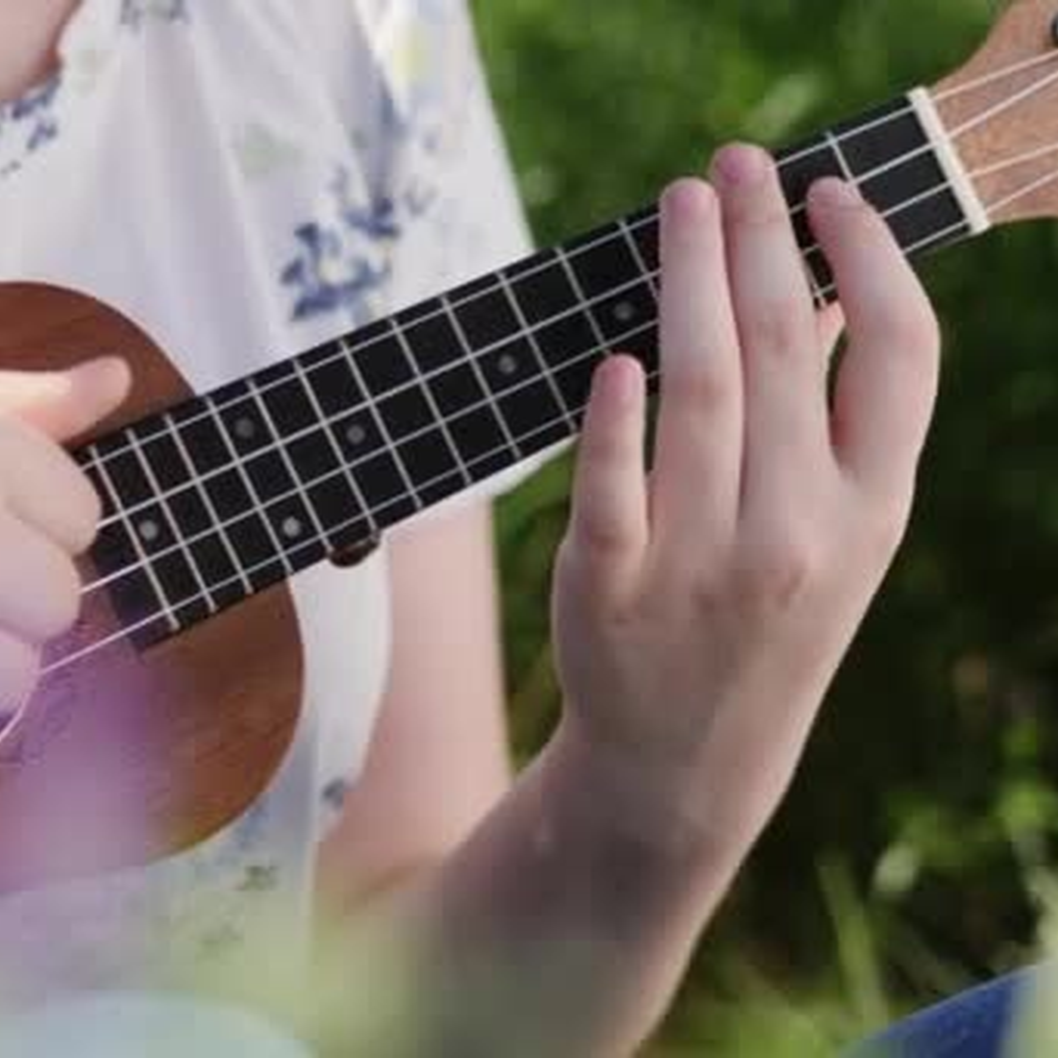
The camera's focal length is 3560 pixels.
<question>Length of the straight line joining the ukulele string at (97, 648) and the metal fret at (258, 502), in cm? Leave out the unit.</question>
<answer>5.2</answer>
<question>For my lab report, what is the width of the ukulele neck at (437, 391), in cm? Leave out the unit.</question>
<answer>4.2</answer>
<question>Depth reading at the ukulele string at (97, 648), in cm? Leave out the unit.</question>
<answer>83.3</answer>
<question>What's the real length of the metal fret at (258, 502), longest dimension, in cm? Leave out the unit.</question>
<answer>3.8</answer>
<question>How long does the ukulele neck at (437, 391) measure from end to end, in cm? Leave out the unit.</question>
<answer>22.2</answer>
